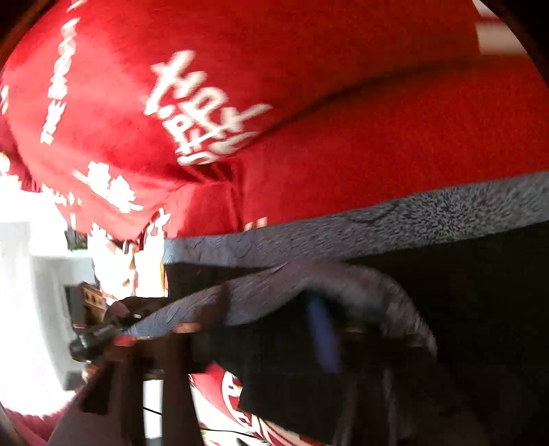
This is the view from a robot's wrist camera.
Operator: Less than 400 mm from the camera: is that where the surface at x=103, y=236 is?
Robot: no
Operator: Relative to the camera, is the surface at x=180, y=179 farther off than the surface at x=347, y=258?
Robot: yes
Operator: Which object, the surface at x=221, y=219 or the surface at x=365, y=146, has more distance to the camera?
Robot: the surface at x=221, y=219
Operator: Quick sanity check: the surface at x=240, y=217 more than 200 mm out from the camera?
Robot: yes
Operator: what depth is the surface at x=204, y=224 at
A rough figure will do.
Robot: 348 mm
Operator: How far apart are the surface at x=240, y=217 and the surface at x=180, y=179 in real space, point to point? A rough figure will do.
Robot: 115 mm
